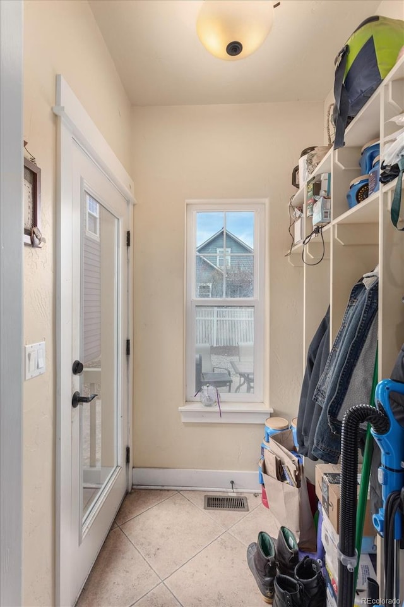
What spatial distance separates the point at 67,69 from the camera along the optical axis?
47.5 inches

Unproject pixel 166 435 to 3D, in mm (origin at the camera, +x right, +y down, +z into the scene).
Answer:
(-270, 1014, 2158)

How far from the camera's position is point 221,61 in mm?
1724

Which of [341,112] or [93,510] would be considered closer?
[341,112]

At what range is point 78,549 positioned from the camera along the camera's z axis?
130cm

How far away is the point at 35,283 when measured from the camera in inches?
39.8

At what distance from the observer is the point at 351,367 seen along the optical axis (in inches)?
42.2

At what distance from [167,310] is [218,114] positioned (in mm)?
1539

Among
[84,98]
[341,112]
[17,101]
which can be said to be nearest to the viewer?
[17,101]

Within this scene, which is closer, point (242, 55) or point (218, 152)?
point (242, 55)

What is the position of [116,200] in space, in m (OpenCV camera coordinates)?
(-0.56, -0.68, 1.84)

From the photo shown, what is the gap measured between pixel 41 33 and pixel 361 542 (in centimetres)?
217

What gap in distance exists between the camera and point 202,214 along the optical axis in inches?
88.7

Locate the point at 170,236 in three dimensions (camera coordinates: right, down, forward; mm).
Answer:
(-242, -521, 2174)

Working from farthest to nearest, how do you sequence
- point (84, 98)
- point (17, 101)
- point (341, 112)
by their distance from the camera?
point (84, 98)
point (341, 112)
point (17, 101)

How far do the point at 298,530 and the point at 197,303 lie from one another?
1535mm

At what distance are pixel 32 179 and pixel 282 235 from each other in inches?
65.3

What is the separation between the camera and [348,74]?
108 centimetres

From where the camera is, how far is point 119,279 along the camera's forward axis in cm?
195

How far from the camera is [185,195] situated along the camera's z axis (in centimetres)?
216

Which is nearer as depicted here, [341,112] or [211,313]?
[341,112]

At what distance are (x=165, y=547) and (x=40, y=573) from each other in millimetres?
790

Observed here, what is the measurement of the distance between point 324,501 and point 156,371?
4.38 feet
